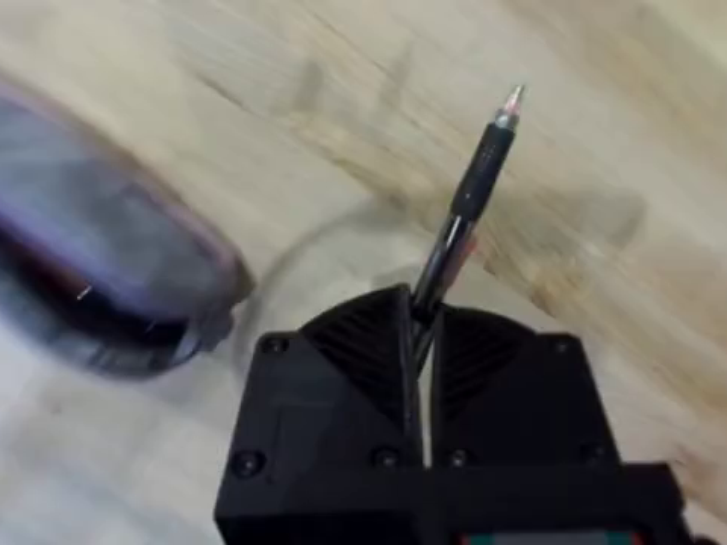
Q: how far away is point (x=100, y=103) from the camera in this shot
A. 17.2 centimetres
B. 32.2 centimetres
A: B
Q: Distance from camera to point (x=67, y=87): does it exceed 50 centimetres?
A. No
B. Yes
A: A
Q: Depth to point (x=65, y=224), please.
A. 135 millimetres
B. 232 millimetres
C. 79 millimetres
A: B
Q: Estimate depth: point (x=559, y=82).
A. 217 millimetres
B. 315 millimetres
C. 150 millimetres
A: B
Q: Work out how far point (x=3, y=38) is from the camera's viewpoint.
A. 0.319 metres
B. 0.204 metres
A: A
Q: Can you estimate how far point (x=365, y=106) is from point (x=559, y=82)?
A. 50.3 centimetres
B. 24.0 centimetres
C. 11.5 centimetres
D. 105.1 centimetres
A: C
